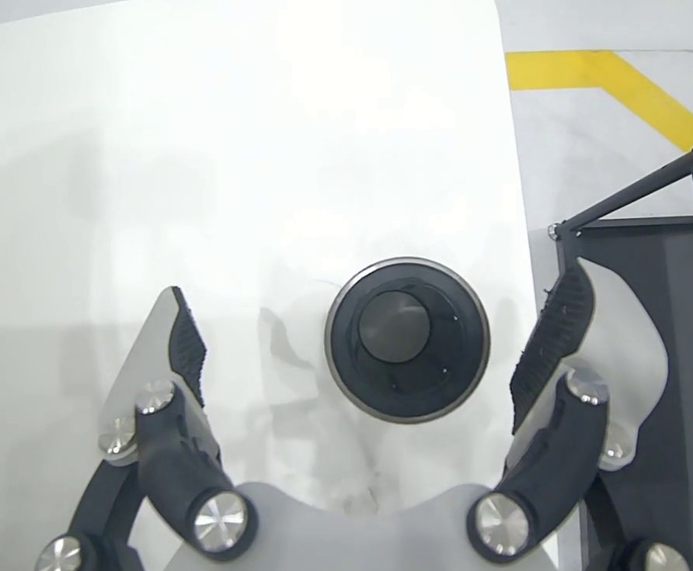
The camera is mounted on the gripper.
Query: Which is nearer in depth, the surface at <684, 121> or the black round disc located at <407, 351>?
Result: That's the black round disc located at <407, 351>.
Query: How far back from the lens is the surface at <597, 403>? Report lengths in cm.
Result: Roughly 6.9 cm.
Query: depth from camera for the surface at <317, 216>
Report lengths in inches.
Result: Around 7.4 in.
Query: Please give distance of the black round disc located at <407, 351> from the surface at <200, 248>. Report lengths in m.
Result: Close to 0.126 m.
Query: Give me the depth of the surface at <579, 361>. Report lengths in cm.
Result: Estimated at 7.5 cm.
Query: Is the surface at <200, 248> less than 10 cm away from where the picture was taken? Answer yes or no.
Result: No.
